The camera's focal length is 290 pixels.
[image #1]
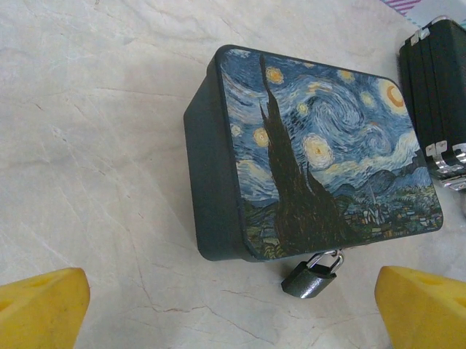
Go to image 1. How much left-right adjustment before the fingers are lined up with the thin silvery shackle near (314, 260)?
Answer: 2.4 inches to the right
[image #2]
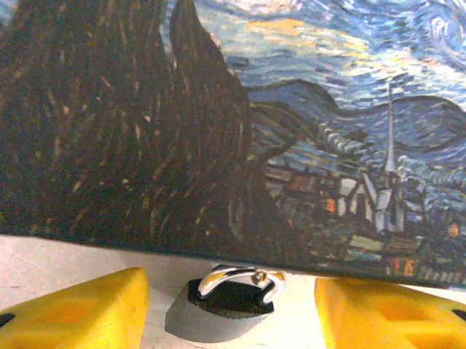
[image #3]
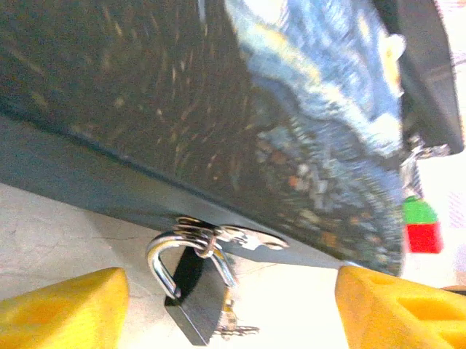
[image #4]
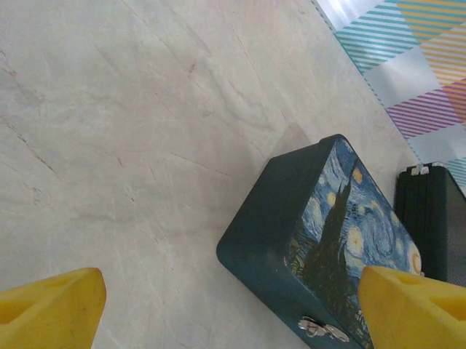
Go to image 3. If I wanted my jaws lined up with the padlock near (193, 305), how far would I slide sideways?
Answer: 0.6 inches to the left
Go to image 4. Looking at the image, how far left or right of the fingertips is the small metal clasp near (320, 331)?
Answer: 2.6 inches to the right
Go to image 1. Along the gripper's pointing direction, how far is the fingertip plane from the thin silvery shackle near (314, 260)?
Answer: Approx. 3.4 inches
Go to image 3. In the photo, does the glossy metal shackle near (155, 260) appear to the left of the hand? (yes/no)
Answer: Yes
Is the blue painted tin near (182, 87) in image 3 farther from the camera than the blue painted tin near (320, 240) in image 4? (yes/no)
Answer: No
